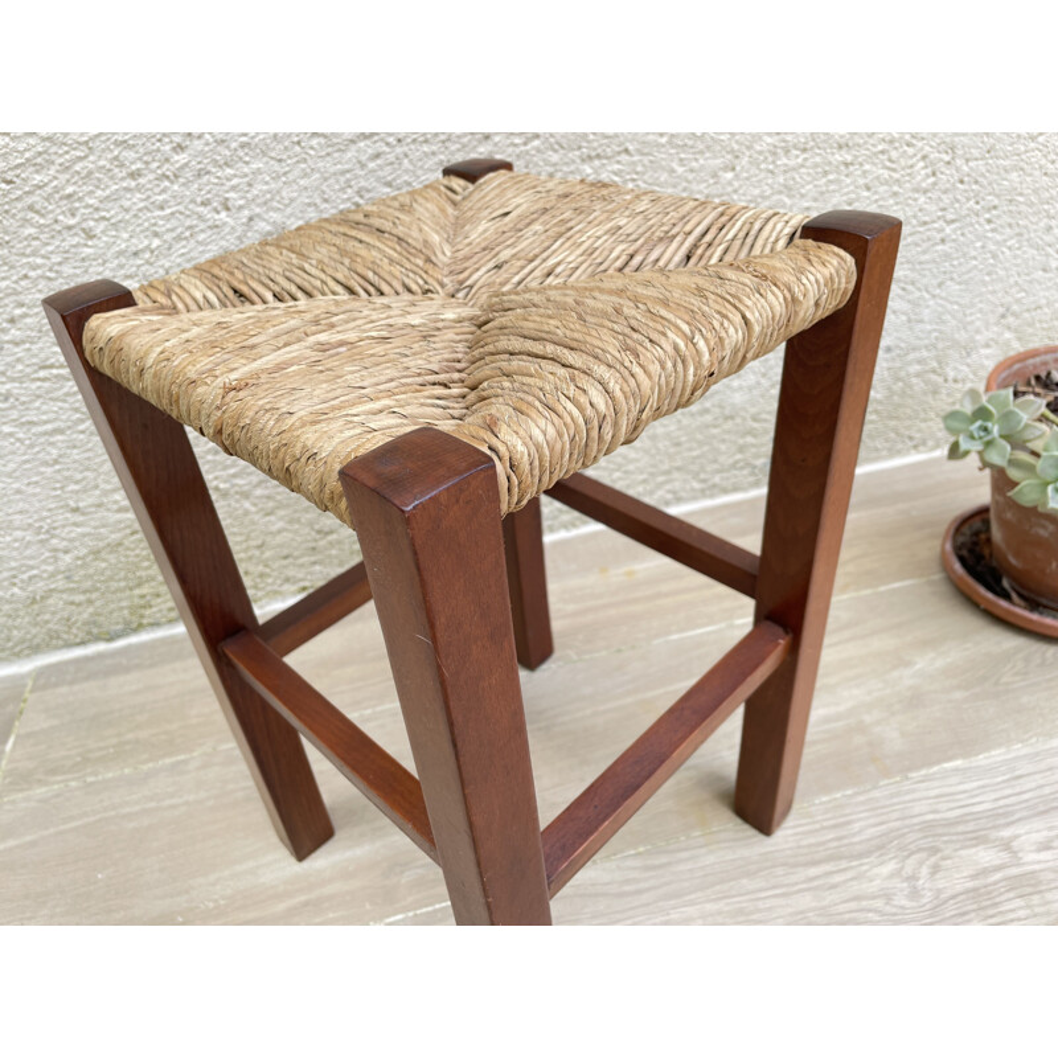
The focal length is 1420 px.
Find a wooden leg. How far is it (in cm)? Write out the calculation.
Pixel: (810, 508)
Endpoints: (757, 825), (862, 217)
Apparent size = √((862 − 757)² + (825 − 217)²) = 617 px
True size ≈ 35.5 cm
Depth = focal length × true size / apparent size = 1420 × 35.5 / 617 = 81.7 cm
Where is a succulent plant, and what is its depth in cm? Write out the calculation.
Pixel: (993, 425)
Endpoints: (950, 433), (1042, 410)
Apparent size = √((1042 − 950)² + (433 − 410)²) = 95 px
True size ≈ 6.8 cm
Depth = focal length × true size / apparent size = 1420 × 6.8 / 95 = 101.6 cm
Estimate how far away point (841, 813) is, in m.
0.979
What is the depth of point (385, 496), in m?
0.561
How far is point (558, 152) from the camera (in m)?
1.075
